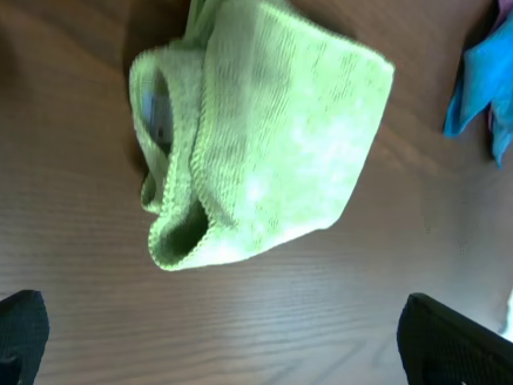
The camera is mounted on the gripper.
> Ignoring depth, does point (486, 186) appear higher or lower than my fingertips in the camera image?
higher
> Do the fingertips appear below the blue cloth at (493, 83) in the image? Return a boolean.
true
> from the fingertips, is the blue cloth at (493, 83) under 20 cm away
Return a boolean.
false
